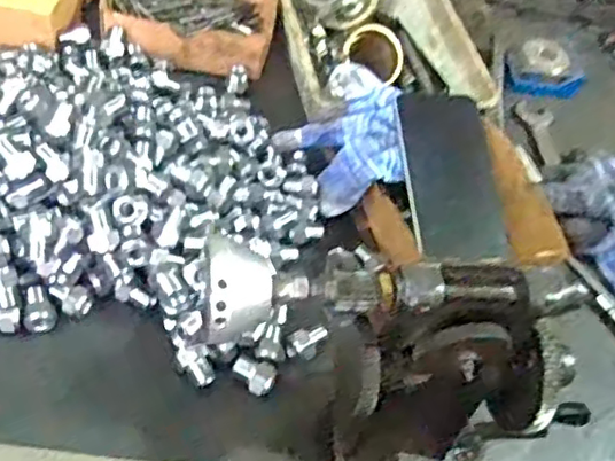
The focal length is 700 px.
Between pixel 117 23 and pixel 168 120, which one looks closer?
pixel 168 120

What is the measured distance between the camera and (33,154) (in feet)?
1.544

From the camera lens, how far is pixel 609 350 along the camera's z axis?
59.1 cm

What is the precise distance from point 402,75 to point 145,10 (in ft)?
0.861

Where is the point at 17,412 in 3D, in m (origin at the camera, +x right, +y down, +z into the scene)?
(-0.195, 0.123, 0.446)

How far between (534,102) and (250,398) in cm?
47.1

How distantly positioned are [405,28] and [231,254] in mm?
539

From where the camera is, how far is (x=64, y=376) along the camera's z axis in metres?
0.468

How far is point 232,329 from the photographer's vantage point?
326 millimetres

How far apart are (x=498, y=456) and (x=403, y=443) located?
0.070m

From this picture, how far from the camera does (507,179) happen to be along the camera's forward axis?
63.7cm

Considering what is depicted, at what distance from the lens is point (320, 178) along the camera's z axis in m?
0.611

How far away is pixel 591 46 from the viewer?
87.5 cm

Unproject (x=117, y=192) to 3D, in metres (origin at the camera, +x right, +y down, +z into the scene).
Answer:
(-0.137, -0.028, 0.488)

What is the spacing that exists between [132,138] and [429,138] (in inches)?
10.70

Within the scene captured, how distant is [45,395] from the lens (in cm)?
45.7

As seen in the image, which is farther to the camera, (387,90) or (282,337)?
(387,90)

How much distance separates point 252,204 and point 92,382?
19.5 centimetres

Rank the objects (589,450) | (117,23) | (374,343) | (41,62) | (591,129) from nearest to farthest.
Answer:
1. (374,343)
2. (589,450)
3. (41,62)
4. (117,23)
5. (591,129)

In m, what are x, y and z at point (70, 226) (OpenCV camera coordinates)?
(-0.165, -0.003, 0.468)

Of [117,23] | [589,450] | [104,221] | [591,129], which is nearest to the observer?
[104,221]

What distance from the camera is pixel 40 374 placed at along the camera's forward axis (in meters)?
0.462

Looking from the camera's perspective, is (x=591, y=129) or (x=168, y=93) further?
(x=591, y=129)
